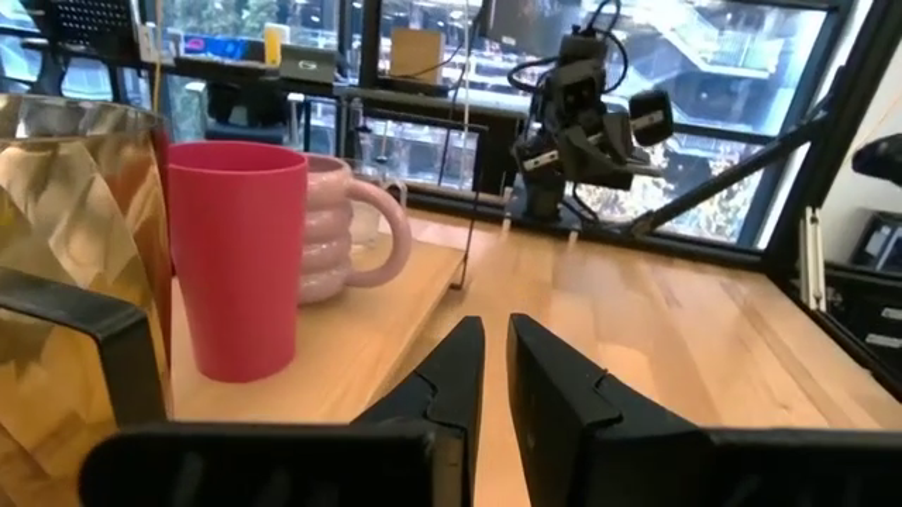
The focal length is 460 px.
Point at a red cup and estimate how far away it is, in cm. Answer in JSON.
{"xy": [236, 182], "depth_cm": 21.2}
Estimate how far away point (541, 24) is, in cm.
105.8
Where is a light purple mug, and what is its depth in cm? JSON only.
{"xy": [336, 189], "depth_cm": 32.1}
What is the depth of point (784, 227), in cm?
68.9
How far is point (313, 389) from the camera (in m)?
0.276
